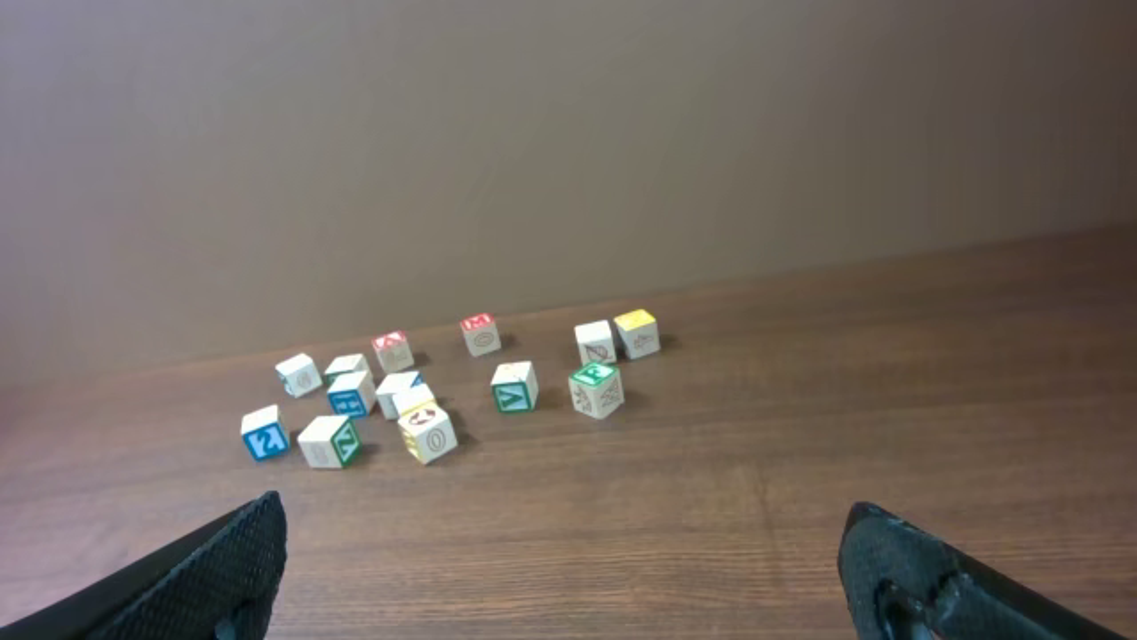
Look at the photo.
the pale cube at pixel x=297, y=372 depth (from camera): 56.5 centimetres
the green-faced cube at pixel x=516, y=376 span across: 3.6 centimetres
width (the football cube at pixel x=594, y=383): 3.8 centimetres
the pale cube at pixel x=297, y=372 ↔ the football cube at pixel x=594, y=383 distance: 31.4 centimetres
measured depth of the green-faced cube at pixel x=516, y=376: 46.6 centimetres
